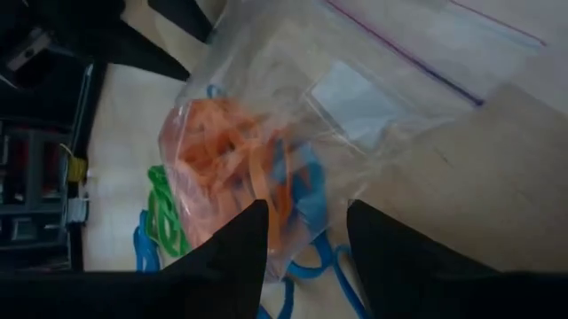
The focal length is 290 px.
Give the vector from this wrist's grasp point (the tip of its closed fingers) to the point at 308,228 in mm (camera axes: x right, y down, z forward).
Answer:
(-1, 9, 12)

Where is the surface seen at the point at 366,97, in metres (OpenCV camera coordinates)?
(0.032, -0.026, 0.115)

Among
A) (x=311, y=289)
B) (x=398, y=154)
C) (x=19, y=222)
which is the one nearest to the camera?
(x=398, y=154)

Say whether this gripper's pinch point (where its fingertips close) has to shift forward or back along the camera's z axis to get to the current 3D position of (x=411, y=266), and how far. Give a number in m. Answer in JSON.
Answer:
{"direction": "back", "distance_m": 0.046}

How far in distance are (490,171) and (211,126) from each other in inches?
5.03

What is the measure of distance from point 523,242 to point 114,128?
0.48m

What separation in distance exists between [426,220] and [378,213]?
0.058 ft

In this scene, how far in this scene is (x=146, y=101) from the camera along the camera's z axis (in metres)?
0.32

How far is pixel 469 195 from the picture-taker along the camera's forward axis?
8.6cm

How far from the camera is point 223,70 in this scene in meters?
0.20

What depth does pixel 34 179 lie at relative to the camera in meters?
2.88

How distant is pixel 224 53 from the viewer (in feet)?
0.65

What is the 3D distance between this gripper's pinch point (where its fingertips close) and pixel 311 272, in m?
0.03

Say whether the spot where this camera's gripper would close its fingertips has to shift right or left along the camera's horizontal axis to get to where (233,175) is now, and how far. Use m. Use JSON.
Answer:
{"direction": "left", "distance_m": 0.035}

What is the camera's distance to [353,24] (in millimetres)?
121

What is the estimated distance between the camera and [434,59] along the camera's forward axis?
0.314 feet

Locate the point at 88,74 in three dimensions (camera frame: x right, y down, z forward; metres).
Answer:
(-0.357, -0.158, 0.514)

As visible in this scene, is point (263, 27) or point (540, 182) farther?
point (263, 27)

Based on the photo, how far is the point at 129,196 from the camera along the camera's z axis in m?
0.34

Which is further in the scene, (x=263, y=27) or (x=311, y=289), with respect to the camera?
(x=263, y=27)

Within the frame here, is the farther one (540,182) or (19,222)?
(19,222)

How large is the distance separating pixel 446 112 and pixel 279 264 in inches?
3.47

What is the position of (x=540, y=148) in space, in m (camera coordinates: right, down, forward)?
(0.067, -0.004, 0.074)

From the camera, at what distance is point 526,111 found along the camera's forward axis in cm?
7.7

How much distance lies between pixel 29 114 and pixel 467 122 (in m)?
4.85

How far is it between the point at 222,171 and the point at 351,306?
0.08m

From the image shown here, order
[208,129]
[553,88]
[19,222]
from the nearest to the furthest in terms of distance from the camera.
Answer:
1. [553,88]
2. [208,129]
3. [19,222]
